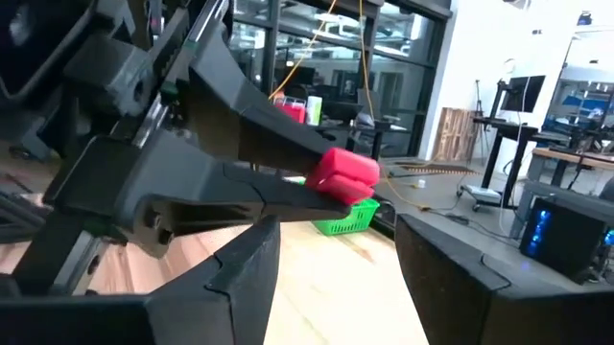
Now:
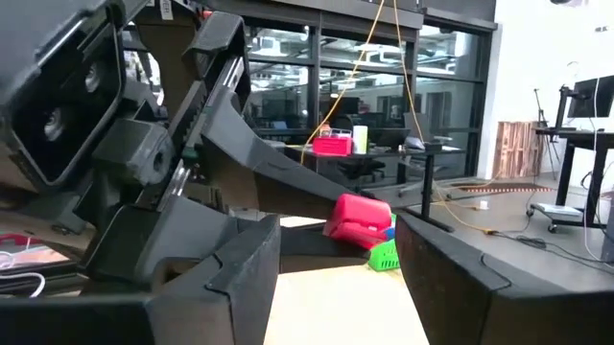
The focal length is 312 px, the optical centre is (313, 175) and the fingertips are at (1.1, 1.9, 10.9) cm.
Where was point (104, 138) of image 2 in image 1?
[76, 54]
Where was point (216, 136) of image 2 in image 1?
[204, 72]
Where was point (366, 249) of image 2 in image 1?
[347, 204]
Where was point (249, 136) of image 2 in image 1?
[238, 78]
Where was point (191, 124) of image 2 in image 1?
[171, 57]
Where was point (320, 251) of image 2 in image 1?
[304, 202]
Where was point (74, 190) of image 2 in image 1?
[37, 109]
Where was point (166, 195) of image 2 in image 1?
[141, 131]
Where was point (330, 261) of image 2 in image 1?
[311, 213]
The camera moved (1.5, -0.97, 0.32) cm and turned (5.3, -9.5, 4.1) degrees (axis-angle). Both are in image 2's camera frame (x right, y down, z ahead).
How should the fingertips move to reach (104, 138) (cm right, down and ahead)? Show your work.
In image 1: (76, 54)
Lens distortion: small
With the camera's turn undone = (76, 54) rotated by (-5.3, 9.5, -4.1) degrees = (148, 110)
Parallax in x = 148 - 104 = 44 px
Pixels from centre = 148 - 313 = -165 px
Depth = (focal length × move right - pixels from centre × move ahead) / parallax = (312 × 1.5 - (-165) × 0.32) / 44 = (468 - (-52.8)) / 44 = 520.8 / 44 = 11.8 cm
Right of the camera = (x - centre x) × depth / focal length = (104 - 313) × 11.8 / 312 = -7.9 cm
Down from the camera = (y - centre y) × depth / focal length = (138 - 175) × 11.8 / 312 = -1.4 cm
Offset = (right, down, depth) - fingertips = (-7.9, -1.4, 11.8) - (1.1, 1.9, 10.9) = (-9.0, -3.3, 0.9) cm
Between the fingers? no
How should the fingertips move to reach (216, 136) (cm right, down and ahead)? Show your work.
In image 1: (204, 72)
Lens distortion: small
With the camera's turn undone = (204, 72) rotated by (-5.3, 9.5, -4.1) degrees = (256, 113)
Parallax in x = 256 - 216 = 40 px
Pixels from centre = 256 - 313 = -57 px
Depth = (focal length × move right - pixels from centre × move ahead) / parallax = (312 × 1.5 - (-57) × 0.32) / 40 = (468 - (-18.24)) / 40 = 486.24 / 40 = 12.2 cm
Right of the camera = (x - centre x) × depth / focal length = (216 - 313) × 12.2 / 312 = -3.8 cm
Down from the camera = (y - centre y) × depth / focal length = (136 - 175) × 12.2 / 312 = -1.5 cm
Offset = (right, down, depth) - fingertips = (-3.8, -1.5, 12.2) - (1.1, 1.9, 10.9) = (-4.9, -3.4, 1.3) cm
Between the fingers? no
